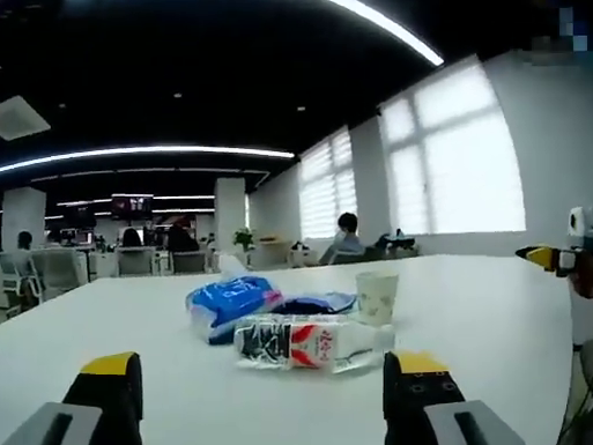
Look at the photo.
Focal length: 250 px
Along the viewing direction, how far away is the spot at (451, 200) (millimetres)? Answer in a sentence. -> The spot at (451, 200) lies at roughly 2218 millimetres from the camera.
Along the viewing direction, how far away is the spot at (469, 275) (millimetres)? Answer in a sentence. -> The spot at (469, 275) lies at roughly 707 millimetres from the camera.
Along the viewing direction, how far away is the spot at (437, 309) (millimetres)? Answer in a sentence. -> The spot at (437, 309) lies at roughly 411 millimetres from the camera.
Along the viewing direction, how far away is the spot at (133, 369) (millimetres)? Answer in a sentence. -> The spot at (133, 369) lies at roughly 73 millimetres from the camera.
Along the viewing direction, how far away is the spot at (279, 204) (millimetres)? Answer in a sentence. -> The spot at (279, 204) lies at roughly 5799 millimetres from the camera.
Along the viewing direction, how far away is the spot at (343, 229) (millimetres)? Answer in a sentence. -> The spot at (343, 229) lies at roughly 2639 millimetres from the camera.
